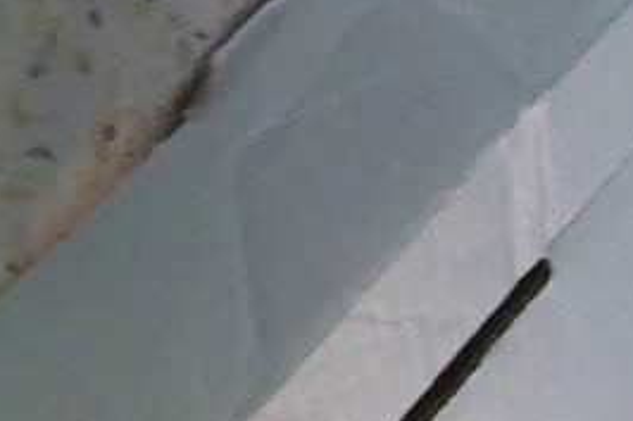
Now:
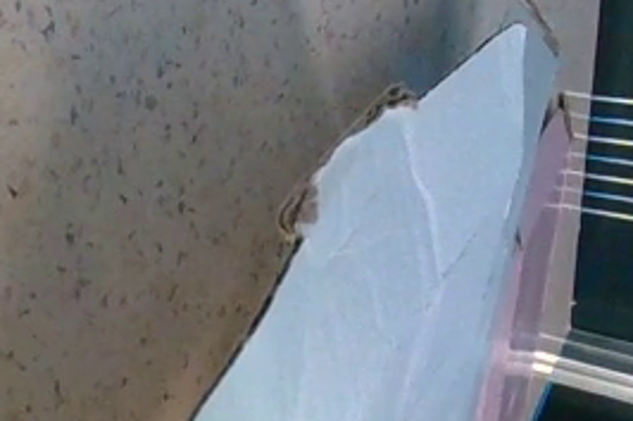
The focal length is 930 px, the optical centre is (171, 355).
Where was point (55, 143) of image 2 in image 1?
out of view
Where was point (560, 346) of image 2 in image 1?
out of view
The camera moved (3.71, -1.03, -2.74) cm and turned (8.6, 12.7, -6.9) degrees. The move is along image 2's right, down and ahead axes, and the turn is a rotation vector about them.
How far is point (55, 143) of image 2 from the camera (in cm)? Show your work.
In image 1: out of view, so can't triangulate
Depth ≈ 17.5 cm
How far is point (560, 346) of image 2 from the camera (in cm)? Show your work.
In image 1: out of view, so can't triangulate
Depth ≈ 80.0 cm
